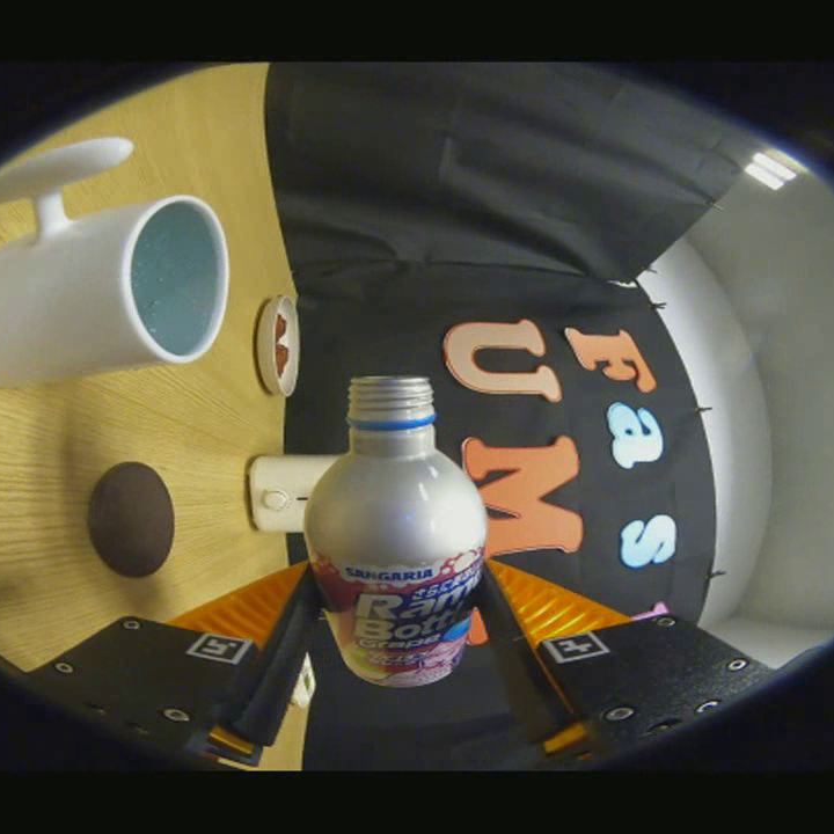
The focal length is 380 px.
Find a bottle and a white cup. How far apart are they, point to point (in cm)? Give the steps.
Bottle: pixel (396, 511), depth ≈ 10.5 cm
White cup: pixel (97, 297), depth ≈ 5.1 cm
Gap across the image ≈ 7.9 cm
Depth gap = 10.5 − 5.1 = 5.4 cm
Total distance = √(gap across the image² + depth gap²) = √(7.9² + 5.4²) = 9.6 cm
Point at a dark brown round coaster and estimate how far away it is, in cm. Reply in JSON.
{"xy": [129, 517], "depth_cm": 19.8}
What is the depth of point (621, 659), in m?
0.061
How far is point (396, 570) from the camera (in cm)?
10.4
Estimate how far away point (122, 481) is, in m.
0.193
